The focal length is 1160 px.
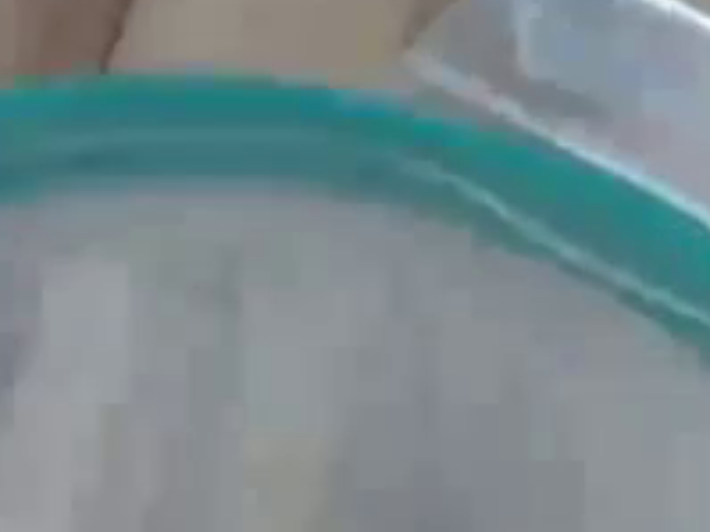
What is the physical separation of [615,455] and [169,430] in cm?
8.1

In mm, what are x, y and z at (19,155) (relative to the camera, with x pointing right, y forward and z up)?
(-59, 224, 19)

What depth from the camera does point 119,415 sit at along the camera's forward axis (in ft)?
0.691

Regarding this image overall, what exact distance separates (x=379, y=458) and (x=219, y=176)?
0.062 meters

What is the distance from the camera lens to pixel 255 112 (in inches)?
8.99

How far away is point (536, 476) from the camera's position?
0.209 m

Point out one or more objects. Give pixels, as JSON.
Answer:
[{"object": "clear wrapper", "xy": [676, 80]}]

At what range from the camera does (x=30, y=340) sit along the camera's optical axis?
21.5cm

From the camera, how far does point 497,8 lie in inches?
9.31

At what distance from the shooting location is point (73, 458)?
0.676ft

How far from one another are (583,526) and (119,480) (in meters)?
0.082

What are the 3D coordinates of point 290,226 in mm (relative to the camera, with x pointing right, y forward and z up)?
(-11, 229, 7)

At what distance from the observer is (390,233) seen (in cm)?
23.0

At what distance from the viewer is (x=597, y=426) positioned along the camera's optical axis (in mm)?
214
